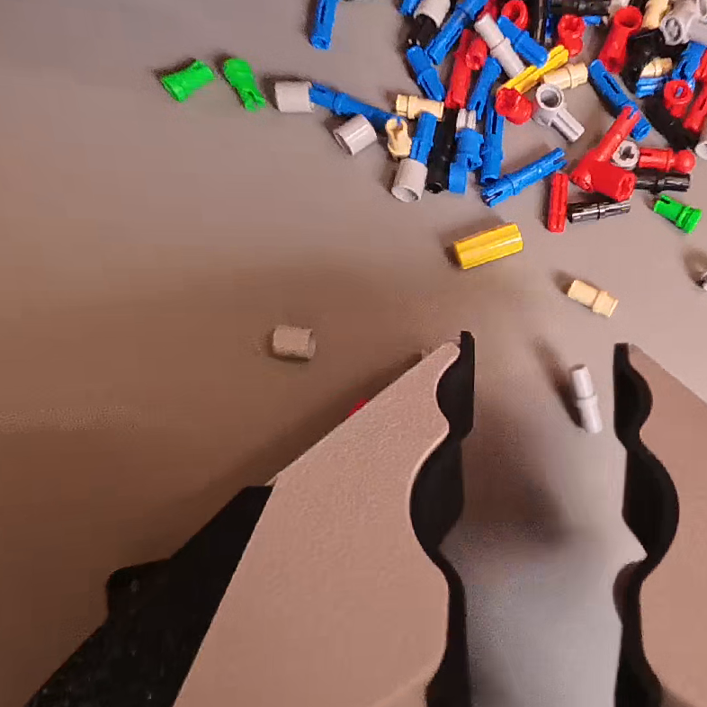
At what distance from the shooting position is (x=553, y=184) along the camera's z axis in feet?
0.596

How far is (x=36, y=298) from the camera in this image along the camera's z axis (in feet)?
0.656

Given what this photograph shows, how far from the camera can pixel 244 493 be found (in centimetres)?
9.9

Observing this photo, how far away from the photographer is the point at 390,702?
67 mm

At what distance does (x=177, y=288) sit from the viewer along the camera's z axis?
0.195m

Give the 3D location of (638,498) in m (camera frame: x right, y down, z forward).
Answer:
(0.042, 0.022, 0.099)

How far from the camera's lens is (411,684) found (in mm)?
68

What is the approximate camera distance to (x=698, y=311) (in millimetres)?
169

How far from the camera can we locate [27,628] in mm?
175

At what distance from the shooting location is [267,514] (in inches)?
3.75
